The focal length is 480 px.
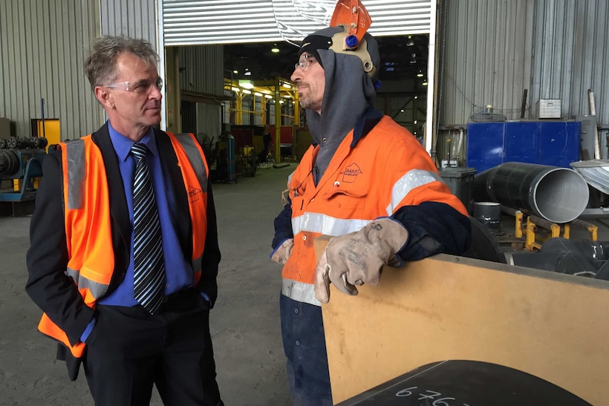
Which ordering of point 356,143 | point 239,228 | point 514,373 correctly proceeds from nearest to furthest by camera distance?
point 514,373
point 356,143
point 239,228

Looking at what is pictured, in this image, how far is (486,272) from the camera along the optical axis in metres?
0.88

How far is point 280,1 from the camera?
2397 mm

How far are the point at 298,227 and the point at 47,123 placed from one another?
12.4m

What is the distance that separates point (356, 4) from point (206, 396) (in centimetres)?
148

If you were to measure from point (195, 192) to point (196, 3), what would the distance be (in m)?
7.63

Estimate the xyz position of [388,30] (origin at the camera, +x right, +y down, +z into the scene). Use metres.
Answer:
(1.33, -2.75, 7.63)

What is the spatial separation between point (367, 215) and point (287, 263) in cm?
38

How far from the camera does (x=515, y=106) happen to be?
29.2 ft

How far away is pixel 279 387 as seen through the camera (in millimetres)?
2832

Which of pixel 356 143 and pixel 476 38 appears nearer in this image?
pixel 356 143

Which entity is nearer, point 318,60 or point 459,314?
point 459,314

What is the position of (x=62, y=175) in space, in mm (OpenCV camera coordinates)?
(-752, -85, 1477)

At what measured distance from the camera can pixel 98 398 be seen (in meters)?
1.55

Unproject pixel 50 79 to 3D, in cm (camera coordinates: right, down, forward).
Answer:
(-634, -310, 1187)

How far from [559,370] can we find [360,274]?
0.38m

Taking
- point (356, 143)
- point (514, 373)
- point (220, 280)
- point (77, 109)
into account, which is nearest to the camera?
point (514, 373)

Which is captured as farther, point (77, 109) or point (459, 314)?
point (77, 109)

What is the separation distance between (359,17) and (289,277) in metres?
0.88

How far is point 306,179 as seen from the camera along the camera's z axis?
1647mm

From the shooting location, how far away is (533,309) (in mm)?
828

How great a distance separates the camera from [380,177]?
137 cm

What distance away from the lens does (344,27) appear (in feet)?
5.12
